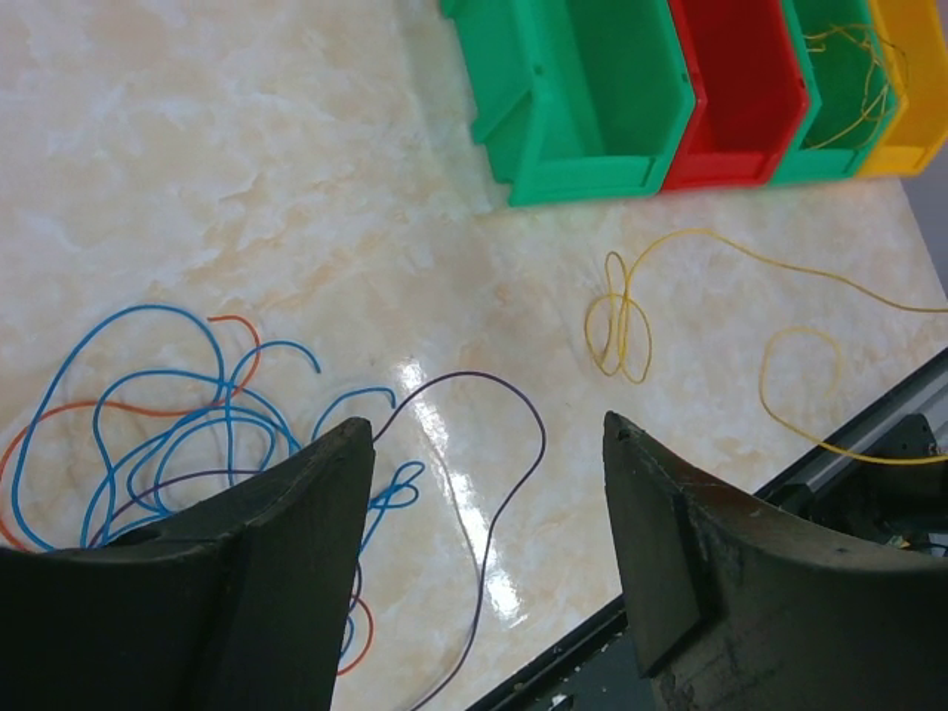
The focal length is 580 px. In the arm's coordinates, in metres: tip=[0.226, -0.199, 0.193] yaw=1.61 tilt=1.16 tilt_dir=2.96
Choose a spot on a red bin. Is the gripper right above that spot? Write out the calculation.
Red bin: pixel (751, 104)
Spot straight below the gripper: (337, 463)
Error right in the picture ≈ 0.292 m
Error up in the picture ≈ 0.278 m
Picture right, in the arm's axes = (cos(yaw), sin(yaw)) = (cos(1.61), sin(1.61)) = (-0.039, 0.999)
Picture up, in the arm's axes = (-sin(yaw), cos(yaw)) = (-0.999, -0.039)
Move = error right · picture right + error up · picture up = 0.292 · (-0.039, 0.999) + 0.278 · (-0.999, -0.039) = (-0.289, 0.281) m
Goal = tip + move = (0.226, -0.199) + (-0.289, 0.281) = (-0.063, 0.082) m
Length of the move = √((-0.289)² + 0.281²) = 0.403 m
Lined up (within 0.02 m)? 0.403 ≥ 0.02, so no
